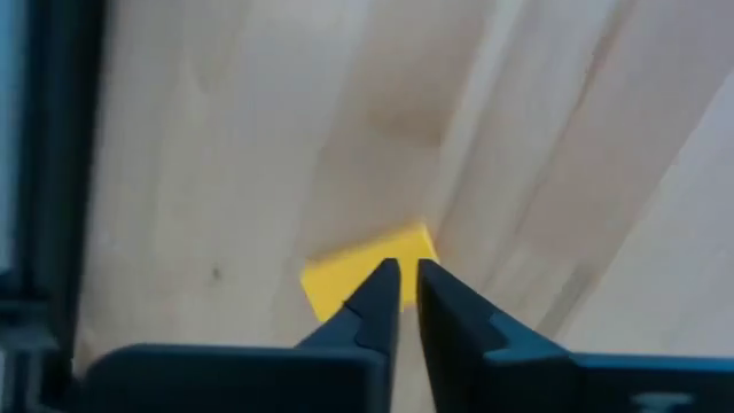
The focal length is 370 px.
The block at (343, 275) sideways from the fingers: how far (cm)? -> That's 2.3 cm to the left.
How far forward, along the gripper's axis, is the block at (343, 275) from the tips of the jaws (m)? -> 0.059 m along the approach axis.
